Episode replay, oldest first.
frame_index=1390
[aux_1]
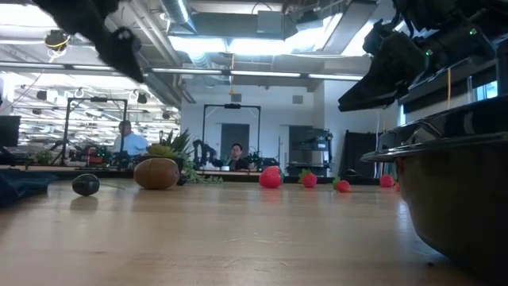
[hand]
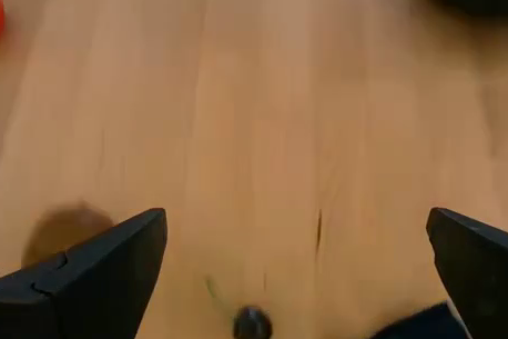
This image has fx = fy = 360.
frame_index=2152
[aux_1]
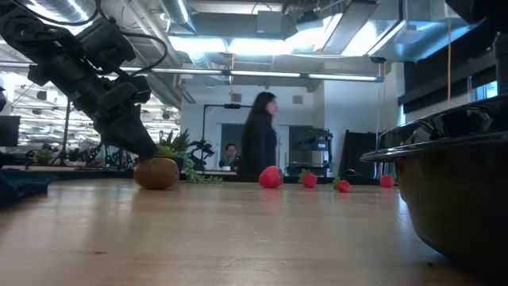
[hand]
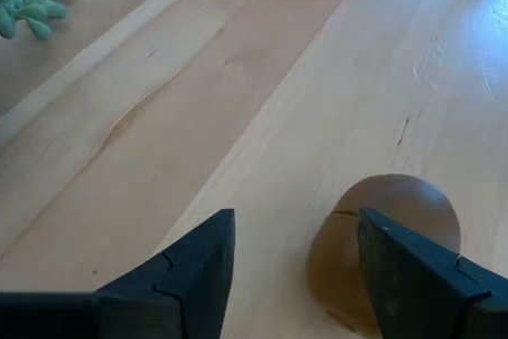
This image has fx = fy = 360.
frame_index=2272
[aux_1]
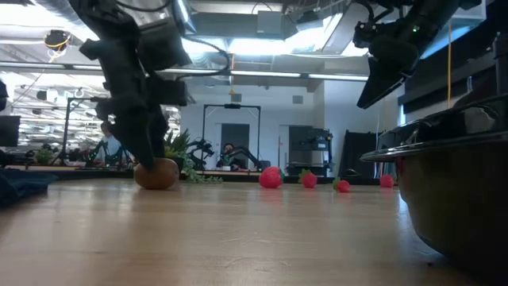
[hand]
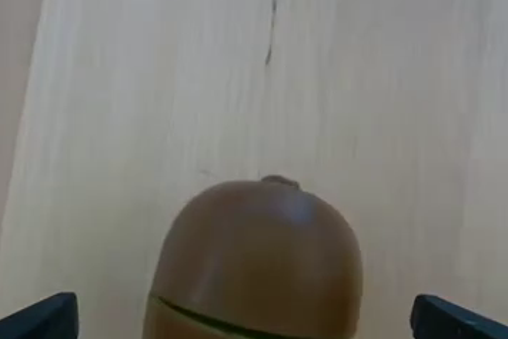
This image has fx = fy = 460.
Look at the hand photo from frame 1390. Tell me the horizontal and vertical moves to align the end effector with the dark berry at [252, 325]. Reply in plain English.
The offset is 12 millimeters to the left and 117 millimeters down.
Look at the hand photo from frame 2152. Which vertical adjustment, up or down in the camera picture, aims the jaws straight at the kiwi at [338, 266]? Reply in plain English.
Down in the wrist-cam view.
